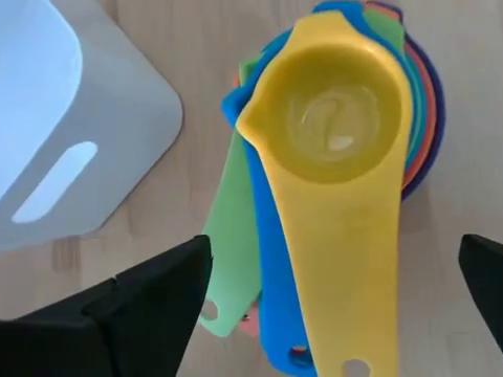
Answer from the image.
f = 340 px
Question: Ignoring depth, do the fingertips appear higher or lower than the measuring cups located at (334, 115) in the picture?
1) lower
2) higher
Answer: 1

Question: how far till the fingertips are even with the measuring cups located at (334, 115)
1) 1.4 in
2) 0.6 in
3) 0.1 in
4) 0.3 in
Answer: 1

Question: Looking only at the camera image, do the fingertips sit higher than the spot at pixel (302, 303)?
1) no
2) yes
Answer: 2

